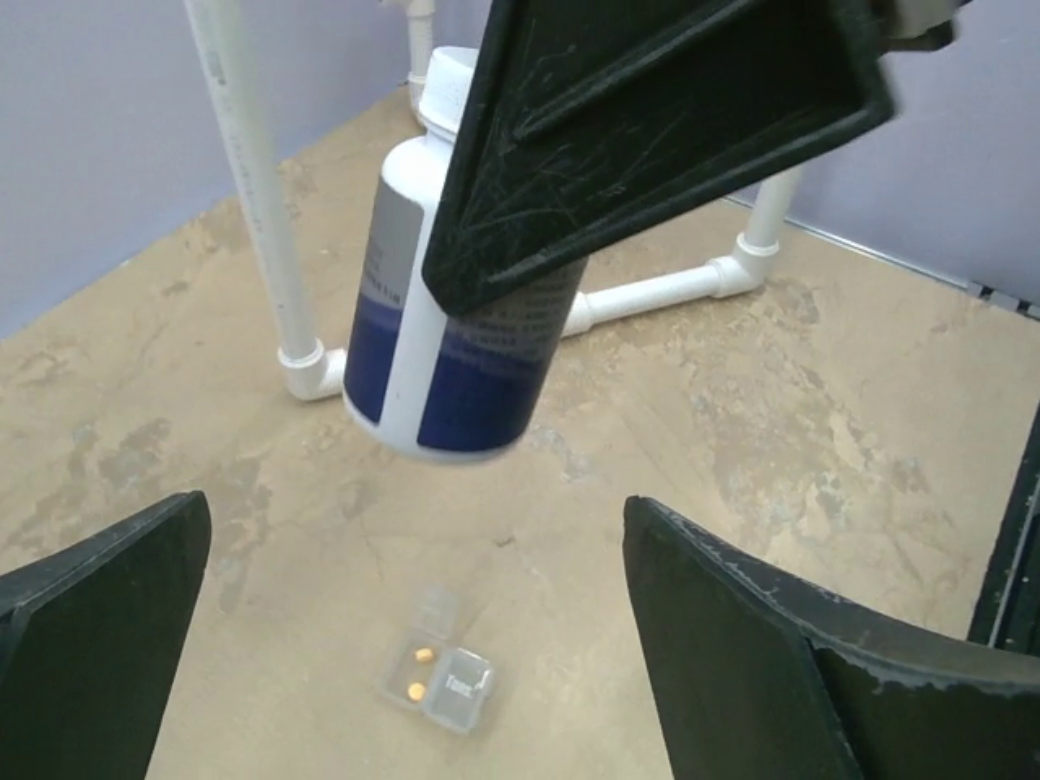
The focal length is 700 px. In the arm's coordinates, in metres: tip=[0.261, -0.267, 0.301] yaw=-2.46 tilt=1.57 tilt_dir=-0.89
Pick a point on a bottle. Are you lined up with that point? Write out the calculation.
Bottle: at (446, 372)
Going straight down, the gripper lands: below the image
Gap right in the image ≈ 0.008 m
Gap up in the image ≈ 0.021 m
Image right, in the arm's axes = (cos(yaw), sin(yaw)) = (cos(-2.46), sin(-2.46)) = (-0.777, -0.630)
Image up, in the arm's axes = (-sin(yaw), cos(yaw)) = (0.630, -0.777)
Move = gap right × image right + gap up × image up = 0.008 × (-0.777, -0.630) + 0.021 × (0.630, -0.777) = (0.007, -0.021) m
Goal = tip + move = (0.261, -0.267) + (0.007, -0.021) = (0.268, -0.288) m
Distance to move = √(0.007² + (-0.021)²) = 0.022 m
Lined up (within 0.02 m)? 0.022 ≥ 0.02, so no
